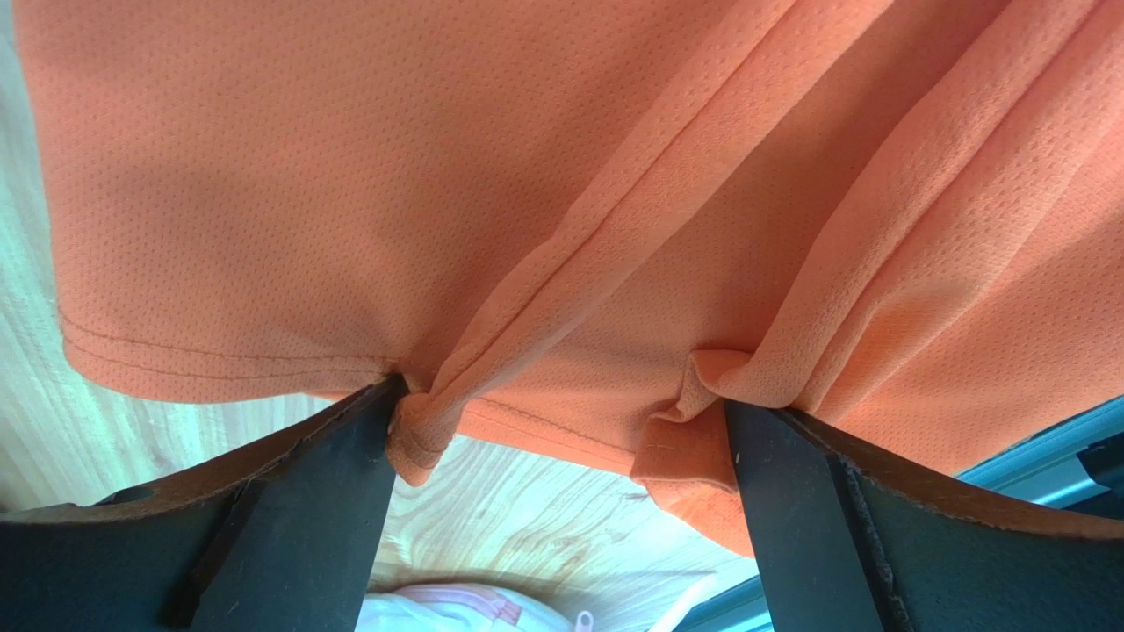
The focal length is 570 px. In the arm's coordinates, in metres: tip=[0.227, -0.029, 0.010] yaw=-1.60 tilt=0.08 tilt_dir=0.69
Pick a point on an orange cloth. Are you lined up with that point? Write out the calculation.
Orange cloth: pixel (610, 211)
Spot straight below the gripper: (567, 394)
Gap right in the image ≈ 0.008 m
Gap up in the image ≈ 0.060 m
Image right, in the arm's axes = (cos(yaw), sin(yaw)) = (cos(-1.60), sin(-1.60)) = (-0.029, -1.000)
Image up, in the arm's axes = (-sin(yaw), cos(yaw)) = (1.000, -0.029)
Move = gap right × image right + gap up × image up = 0.008 × (-0.029, -1.000) + 0.060 × (1.000, -0.029) = (0.060, -0.010) m
Target = tip + move = (0.227, -0.029) + (0.060, -0.010) = (0.287, -0.039) m
Distance to move = √(0.060² + (-0.010)²) = 0.061 m
Lined up (within 0.02 m)? 0.061 ≥ 0.02, so no
